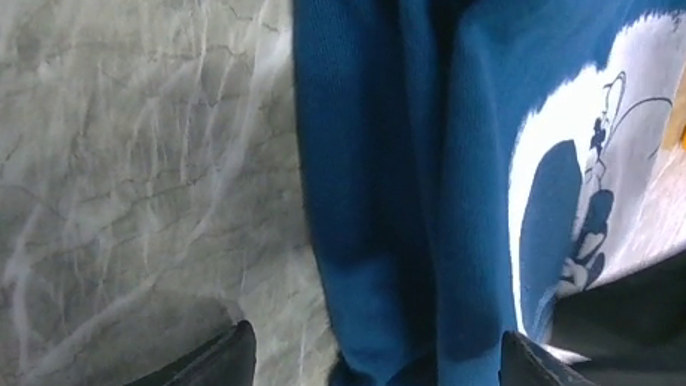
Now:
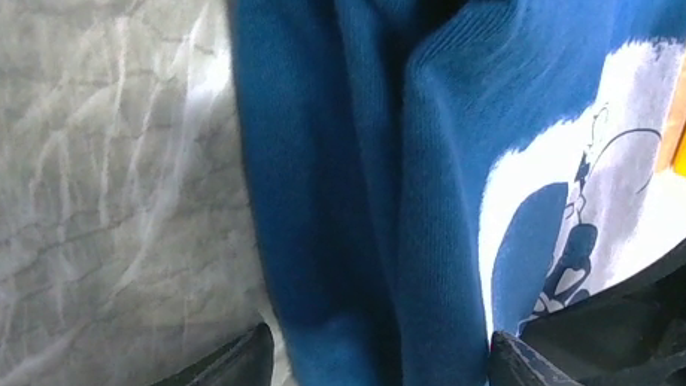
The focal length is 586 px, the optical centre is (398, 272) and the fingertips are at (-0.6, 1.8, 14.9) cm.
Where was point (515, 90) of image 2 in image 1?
[535, 50]
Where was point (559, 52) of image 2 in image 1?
[580, 19]
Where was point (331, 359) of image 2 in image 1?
[367, 311]
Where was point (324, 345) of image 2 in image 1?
[360, 297]
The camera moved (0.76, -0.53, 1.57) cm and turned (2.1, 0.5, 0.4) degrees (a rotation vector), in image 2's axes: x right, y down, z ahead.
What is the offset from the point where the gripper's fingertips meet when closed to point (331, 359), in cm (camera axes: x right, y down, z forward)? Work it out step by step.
Match in image 1: (367, 311)
Lens distortion: small
Without the rotation = (367, 311) rotated by (-2.1, -0.5, -0.4) degrees = (362, 333)
Shift in x = 362 - 331 = 31 px
Pixels from centre = 362 - 398 = -36 px
Depth = (focal length * move right - pixels from centre * move ahead) / shift = (586 * 0.76 - (-36) * 1.57) / 31 = (445.36 - (-56.52)) / 31 = 501.88 / 31 = 16.2 cm
Right of the camera = (x - centre x) * depth / focal length = (331 - 398) * 16.2 / 586 = -1.9 cm
Down from the camera = (y - centre y) * depth / focal length = (359 - 272) * 16.2 / 586 = 2.4 cm
From the fingertips = (right, down, depth) - fingertips = (-1.9, 2.4, 16.2) - (-0.6, 1.8, 14.9) = (-1.3, 0.6, 1.3) cm
Between the fingers? maybe
